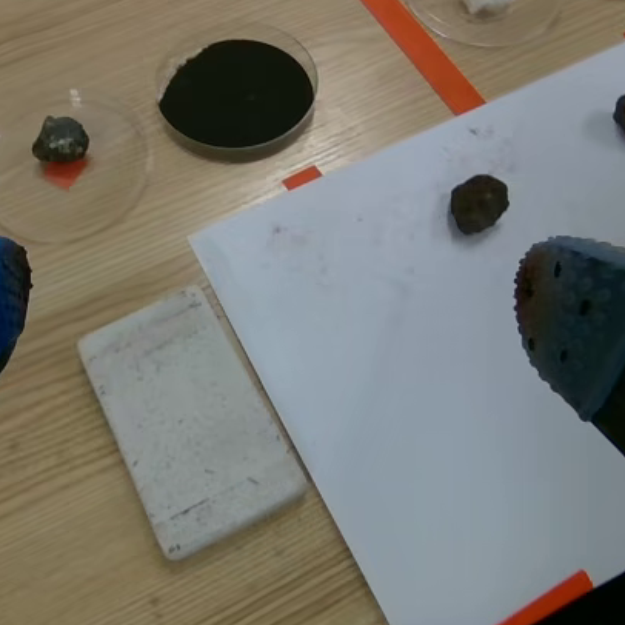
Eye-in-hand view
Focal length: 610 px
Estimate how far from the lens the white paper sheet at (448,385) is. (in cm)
26.2 cm

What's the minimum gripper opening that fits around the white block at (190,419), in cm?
6.2 cm

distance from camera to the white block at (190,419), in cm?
25.0 cm

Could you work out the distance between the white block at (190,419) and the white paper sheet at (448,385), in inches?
4.4 in

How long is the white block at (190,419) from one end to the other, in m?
0.101 m

